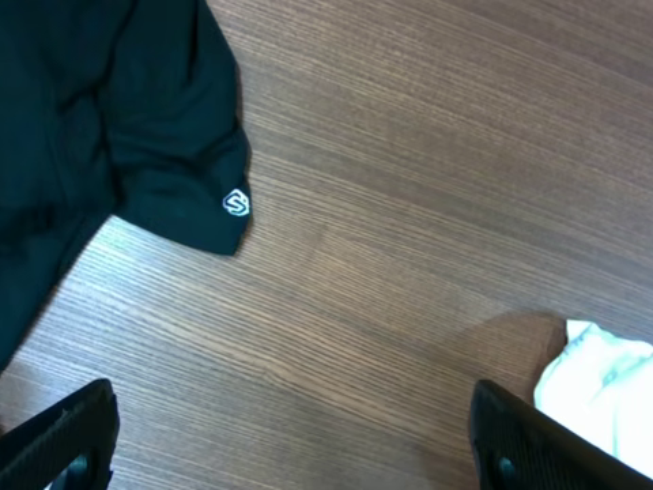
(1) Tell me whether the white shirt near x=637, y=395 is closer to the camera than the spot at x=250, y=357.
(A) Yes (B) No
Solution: (B)
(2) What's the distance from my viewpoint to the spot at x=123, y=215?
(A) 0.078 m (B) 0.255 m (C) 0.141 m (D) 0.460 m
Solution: (B)
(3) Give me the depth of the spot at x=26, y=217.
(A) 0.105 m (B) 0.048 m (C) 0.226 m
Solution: (C)
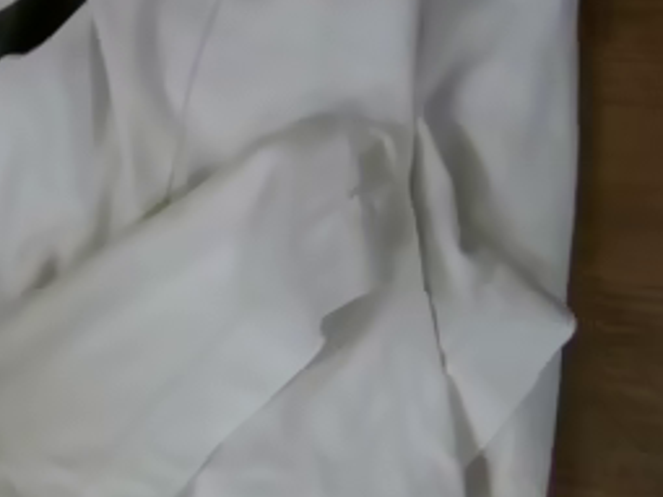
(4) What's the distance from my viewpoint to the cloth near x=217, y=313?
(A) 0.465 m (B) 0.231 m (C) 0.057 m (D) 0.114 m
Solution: (B)
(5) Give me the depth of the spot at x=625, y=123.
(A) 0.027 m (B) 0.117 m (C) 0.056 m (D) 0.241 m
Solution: (D)
